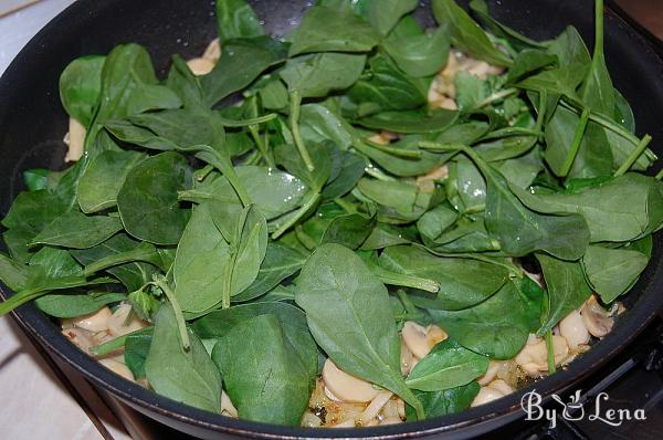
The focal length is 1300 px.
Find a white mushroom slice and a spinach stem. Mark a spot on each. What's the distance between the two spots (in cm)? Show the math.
White mushroom slice: at (347, 385), depth ~ 56.1 cm
Spinach stem: at (296, 129), depth ~ 59.8 cm
Difference in the image plane ~ 11.5 cm
Depth difference = 59.8 - 56.1 = 3.7 cm
Total distance = sqrt(difference in the image plane**2 + depth difference**2) = sqrt(11.5**2 + 3.7**2) = 12.1 cm
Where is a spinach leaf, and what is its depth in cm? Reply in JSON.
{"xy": [353, 313], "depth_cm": 53.6}
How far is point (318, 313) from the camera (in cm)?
53.6
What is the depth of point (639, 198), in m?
0.576
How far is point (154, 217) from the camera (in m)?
0.564
